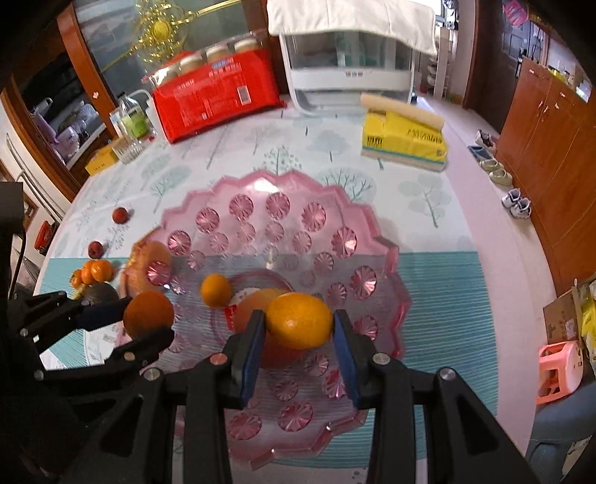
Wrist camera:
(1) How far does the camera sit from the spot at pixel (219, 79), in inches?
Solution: Roughly 14.4 inches.
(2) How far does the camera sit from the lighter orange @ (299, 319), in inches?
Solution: Roughly 4.3 inches.
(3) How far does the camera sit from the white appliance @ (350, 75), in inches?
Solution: Roughly 12.1 inches.
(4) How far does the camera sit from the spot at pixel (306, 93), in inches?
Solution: Roughly 14.4 inches.
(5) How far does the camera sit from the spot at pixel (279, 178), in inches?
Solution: Roughly 9.1 inches.
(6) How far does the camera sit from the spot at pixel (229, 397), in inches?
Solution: Roughly 2.5 inches.
